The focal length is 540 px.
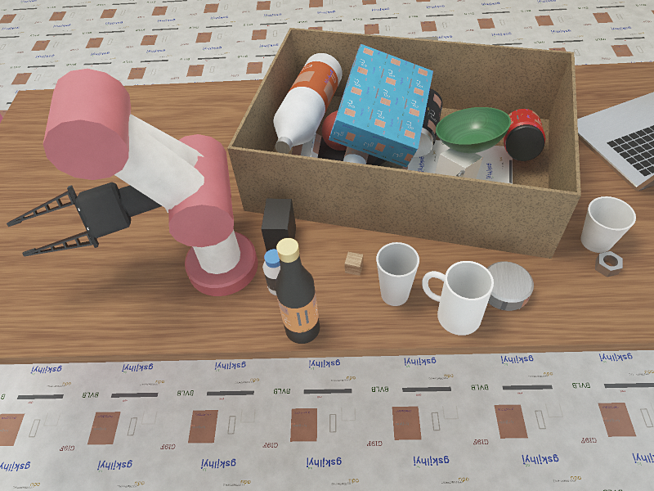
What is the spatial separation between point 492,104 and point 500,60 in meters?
0.11

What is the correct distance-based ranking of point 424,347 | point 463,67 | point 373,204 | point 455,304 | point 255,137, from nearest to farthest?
point 455,304, point 424,347, point 373,204, point 255,137, point 463,67

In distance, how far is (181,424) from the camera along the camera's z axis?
69.48 inches

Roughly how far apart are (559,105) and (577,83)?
23.8 cm

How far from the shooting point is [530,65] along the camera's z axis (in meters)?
1.12

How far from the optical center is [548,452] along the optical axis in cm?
164.7

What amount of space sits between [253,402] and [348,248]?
3.191 ft

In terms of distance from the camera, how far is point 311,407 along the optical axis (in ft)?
5.82

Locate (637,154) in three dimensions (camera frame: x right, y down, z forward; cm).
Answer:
(64.6, -19.0, 112.0)

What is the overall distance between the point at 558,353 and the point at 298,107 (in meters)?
1.33

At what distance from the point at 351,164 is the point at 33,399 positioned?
1.55 m

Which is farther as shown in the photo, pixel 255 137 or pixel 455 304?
pixel 255 137

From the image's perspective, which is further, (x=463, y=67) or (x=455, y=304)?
(x=463, y=67)

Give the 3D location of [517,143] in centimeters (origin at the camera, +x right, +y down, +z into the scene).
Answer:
(37.7, -20.1, 106.1)

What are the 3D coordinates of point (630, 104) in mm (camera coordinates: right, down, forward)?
(687, -319, 1217)

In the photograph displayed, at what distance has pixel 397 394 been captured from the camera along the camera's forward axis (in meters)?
1.79

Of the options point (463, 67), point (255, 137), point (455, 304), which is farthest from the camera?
point (463, 67)

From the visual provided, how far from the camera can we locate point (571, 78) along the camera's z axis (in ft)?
3.43

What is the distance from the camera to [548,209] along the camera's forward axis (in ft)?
2.92

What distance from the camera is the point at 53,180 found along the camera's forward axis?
3.890ft

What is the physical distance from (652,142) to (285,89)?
799 mm

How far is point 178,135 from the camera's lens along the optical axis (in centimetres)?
125.5
